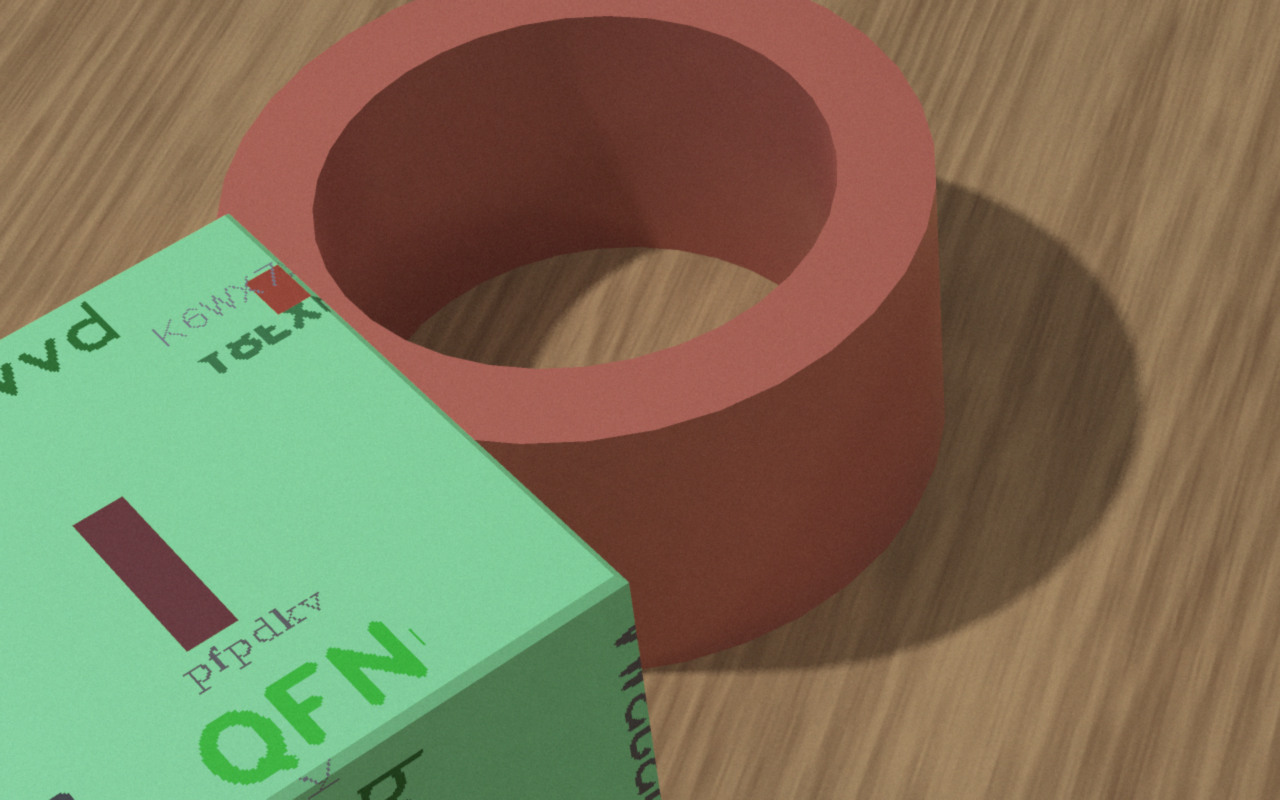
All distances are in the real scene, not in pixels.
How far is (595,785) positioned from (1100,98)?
283 mm

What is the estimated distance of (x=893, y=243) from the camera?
1.412 feet

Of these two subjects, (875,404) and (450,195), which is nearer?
(875,404)

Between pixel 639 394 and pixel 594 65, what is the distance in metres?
0.083

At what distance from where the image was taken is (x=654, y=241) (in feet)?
1.655

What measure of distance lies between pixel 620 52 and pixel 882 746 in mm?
118

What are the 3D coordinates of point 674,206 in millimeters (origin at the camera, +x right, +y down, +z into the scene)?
(6, -31, 498)

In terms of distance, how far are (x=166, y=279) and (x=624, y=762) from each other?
0.061 m

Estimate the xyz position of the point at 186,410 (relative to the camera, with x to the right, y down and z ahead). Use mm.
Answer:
(-39, 1, 269)

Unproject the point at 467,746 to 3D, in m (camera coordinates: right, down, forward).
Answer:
(-0.014, 0.028, 0.249)

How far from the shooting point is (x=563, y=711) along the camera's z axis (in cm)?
25.5

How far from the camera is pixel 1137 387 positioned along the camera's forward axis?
473 mm

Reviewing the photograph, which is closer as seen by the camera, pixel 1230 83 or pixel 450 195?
pixel 450 195

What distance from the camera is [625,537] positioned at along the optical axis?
1.389 ft

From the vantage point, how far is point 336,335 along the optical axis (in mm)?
273

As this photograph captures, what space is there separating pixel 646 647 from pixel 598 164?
0.297 ft

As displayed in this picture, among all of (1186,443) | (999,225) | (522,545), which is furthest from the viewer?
(999,225)

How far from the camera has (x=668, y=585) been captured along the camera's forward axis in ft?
1.416

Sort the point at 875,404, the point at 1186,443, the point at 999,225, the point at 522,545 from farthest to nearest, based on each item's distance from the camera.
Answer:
the point at 999,225, the point at 1186,443, the point at 875,404, the point at 522,545

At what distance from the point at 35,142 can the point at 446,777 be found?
31.3 cm

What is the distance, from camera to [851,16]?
1.781 ft

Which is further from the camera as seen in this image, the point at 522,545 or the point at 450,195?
the point at 450,195

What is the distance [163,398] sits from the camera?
270 mm
